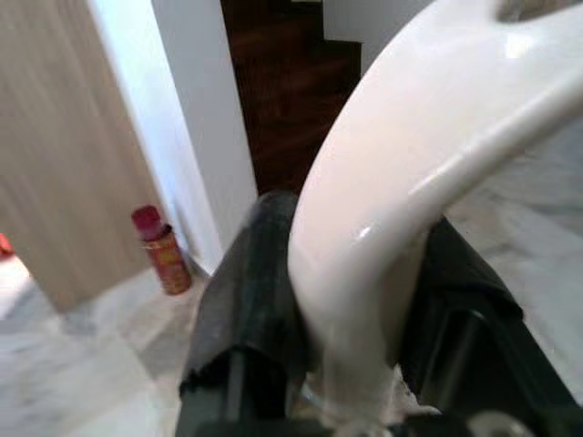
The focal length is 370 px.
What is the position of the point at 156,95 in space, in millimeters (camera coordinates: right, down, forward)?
(-318, -276, 865)

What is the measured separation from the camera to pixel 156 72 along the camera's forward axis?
2.678ft

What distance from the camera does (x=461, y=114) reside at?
6.2cm

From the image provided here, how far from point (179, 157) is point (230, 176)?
0.135 meters

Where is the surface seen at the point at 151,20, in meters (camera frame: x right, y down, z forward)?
(-0.279, -0.383, 0.733)

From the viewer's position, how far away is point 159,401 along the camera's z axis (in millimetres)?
926

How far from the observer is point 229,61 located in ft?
2.748

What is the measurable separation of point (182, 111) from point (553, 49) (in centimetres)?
82.7

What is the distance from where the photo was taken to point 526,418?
0.198ft

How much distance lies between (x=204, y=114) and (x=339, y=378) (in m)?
0.839

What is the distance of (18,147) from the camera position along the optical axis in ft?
3.195

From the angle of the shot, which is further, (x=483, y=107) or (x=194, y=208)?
(x=194, y=208)

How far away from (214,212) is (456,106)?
90.7cm

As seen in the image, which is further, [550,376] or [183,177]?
[183,177]

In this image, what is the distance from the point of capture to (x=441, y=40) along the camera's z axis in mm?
64

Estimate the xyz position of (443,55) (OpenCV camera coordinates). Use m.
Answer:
(0.026, -0.027, 0.063)

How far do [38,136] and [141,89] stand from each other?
338 mm

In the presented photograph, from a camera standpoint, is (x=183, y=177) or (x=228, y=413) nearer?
(x=228, y=413)

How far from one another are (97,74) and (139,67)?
25.4cm

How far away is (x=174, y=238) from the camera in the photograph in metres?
1.166

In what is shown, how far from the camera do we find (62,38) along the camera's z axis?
0.943m
